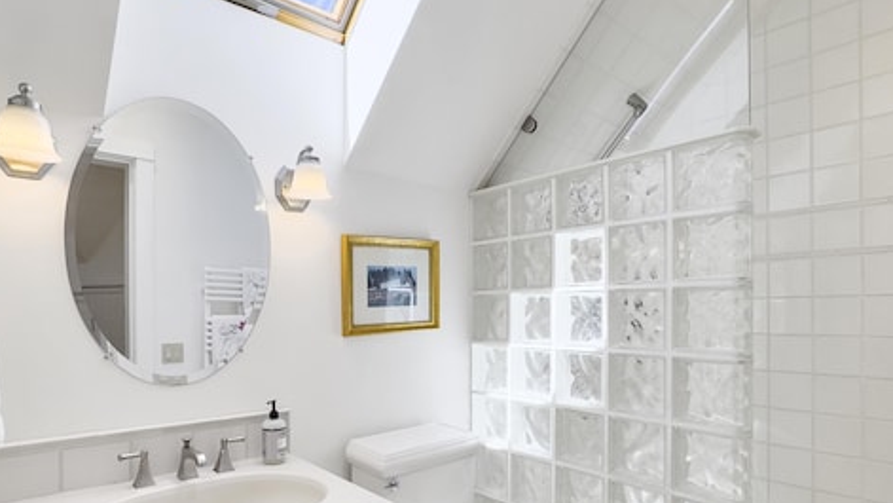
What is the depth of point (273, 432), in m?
1.565
